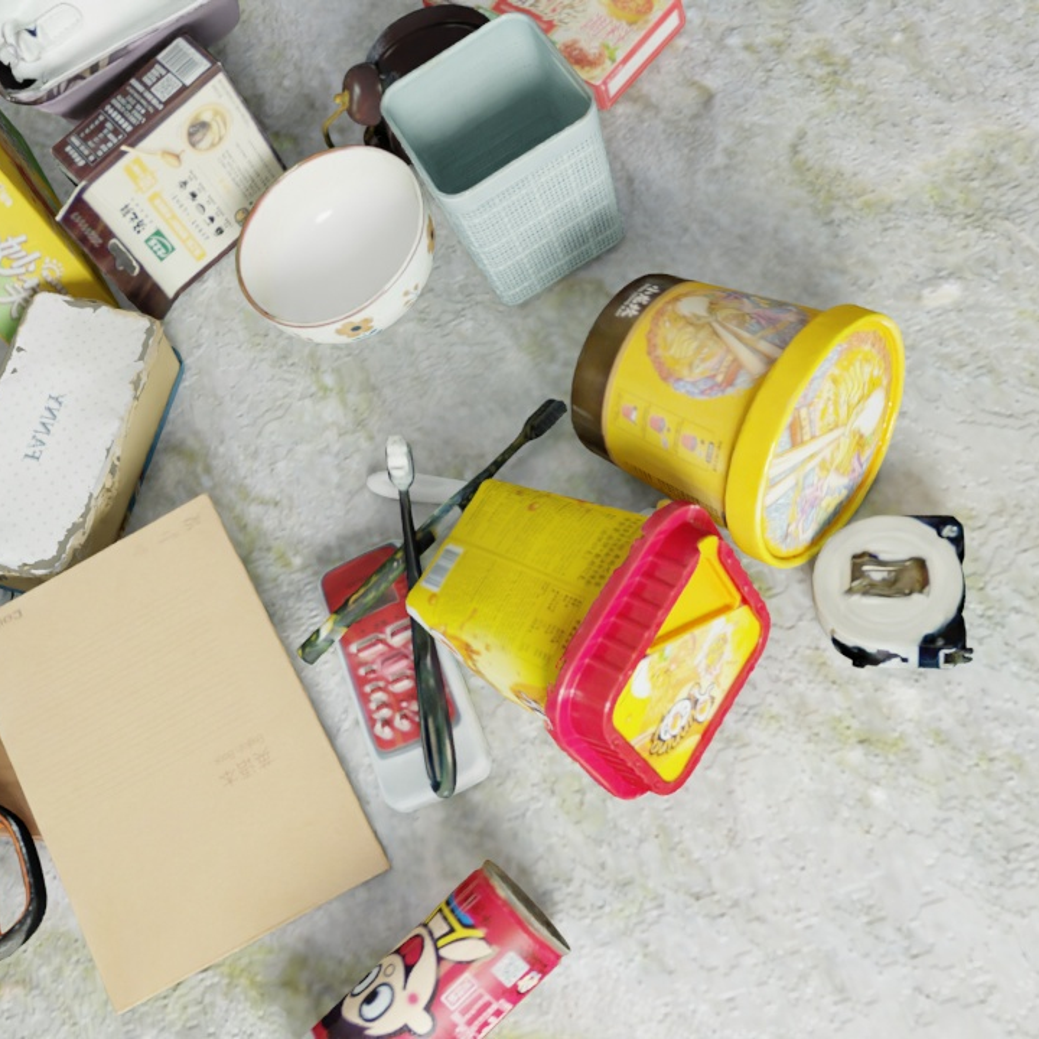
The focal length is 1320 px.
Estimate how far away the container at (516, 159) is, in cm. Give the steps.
Edges: (447, 48), (586, 264)
Physical size ≈ 13.6 cm
Apparent size = √((586 - 447)² + (264 - 48)²) = 257 px
Depth = focal length · physical size / apparent size = 1320 · 13.6 / 257 = 69.9 cm
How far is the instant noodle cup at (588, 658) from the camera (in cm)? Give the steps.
Edges: (473, 495), (724, 718)
Physical size ≈ 15.0 cm
Apparent size = √((724 - 473)² + (718 - 495)²) = 336 px
Depth = focal length · physical size / apparent size = 1320 · 15.0 / 336 = 58.9 cm
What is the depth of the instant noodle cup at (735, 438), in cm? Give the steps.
Edges: (580, 352), (885, 455)
Physical size ≈ 14.8 cm
Apparent size = √((885 - 580)² + (455 - 352)²) = 322 px
Depth = focal length · physical size / apparent size = 1320 · 14.8 / 322 = 60.7 cm
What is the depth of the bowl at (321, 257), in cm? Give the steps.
Edges: (333, 149), (333, 344)
Physical size ≈ 10.9 cm
Apparent size = 344 - 149 = 195 px
Depth = focal length · physical size / apparent size = 1320 · 10.9 / 195 = 73.8 cm
